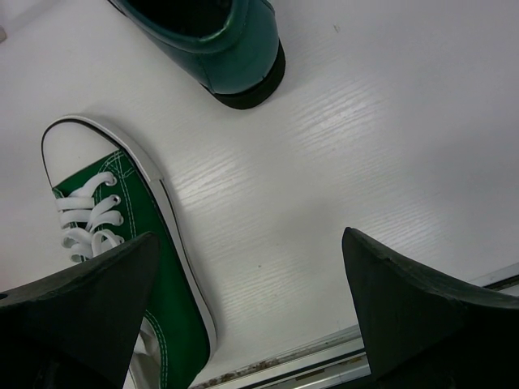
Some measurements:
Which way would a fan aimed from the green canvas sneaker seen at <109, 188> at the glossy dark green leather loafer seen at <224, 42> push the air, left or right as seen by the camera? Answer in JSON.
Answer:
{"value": "right"}
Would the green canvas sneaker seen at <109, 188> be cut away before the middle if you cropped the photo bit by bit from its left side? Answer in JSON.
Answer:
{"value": "yes"}
